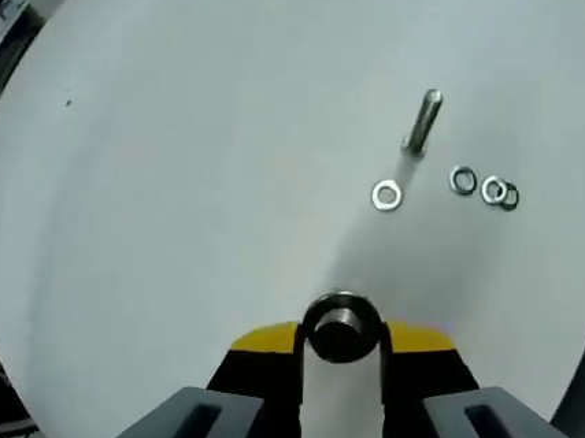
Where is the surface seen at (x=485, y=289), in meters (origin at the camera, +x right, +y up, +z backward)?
(0.118, -0.047, -0.148)

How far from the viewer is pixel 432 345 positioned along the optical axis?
80 millimetres

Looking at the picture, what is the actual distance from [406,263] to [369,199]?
46mm

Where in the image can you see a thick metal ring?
(341,325)

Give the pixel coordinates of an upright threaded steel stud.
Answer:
(424, 122)

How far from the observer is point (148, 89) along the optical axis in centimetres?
23.8

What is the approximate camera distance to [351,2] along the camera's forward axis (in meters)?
0.208

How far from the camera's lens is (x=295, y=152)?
0.191m

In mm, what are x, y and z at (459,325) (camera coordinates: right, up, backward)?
(99, -68, -149)

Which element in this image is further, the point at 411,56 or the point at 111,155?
the point at 111,155

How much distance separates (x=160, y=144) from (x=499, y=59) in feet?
0.962

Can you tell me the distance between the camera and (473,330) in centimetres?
14.6

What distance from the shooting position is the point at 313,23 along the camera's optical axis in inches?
8.29

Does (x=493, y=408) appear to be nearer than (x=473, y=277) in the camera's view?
Yes

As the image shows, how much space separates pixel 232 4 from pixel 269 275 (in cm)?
26.8

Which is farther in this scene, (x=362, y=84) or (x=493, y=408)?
(x=362, y=84)

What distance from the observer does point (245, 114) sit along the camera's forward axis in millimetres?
205

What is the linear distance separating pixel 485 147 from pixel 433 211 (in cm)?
6.2

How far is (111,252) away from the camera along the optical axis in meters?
0.213
